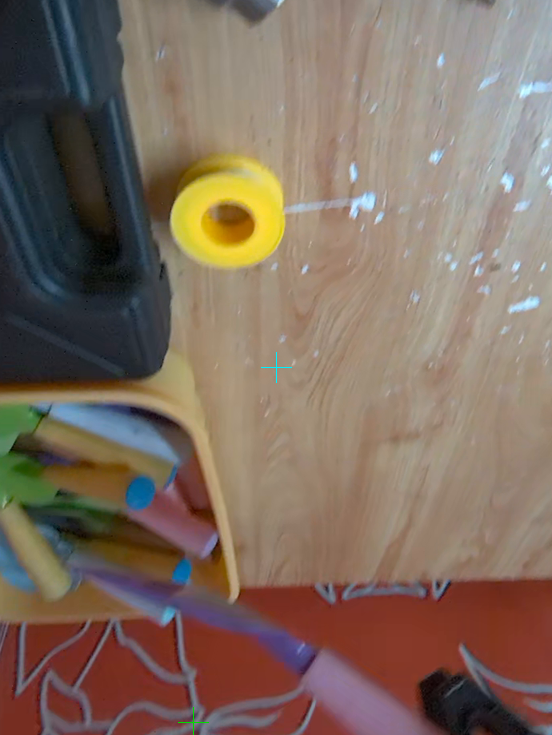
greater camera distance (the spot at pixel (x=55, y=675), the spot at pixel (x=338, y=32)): the spot at pixel (x=55, y=675)
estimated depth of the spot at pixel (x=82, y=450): 16.4 inches
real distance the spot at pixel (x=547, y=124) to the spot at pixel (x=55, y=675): 30.3 inches
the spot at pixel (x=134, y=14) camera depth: 9.2 inches
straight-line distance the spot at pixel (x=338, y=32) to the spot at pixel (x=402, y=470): 15.6 inches
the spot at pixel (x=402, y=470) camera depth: 20.8 inches
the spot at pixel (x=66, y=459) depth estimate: 17.4 inches
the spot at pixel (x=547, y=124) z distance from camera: 10.7 inches
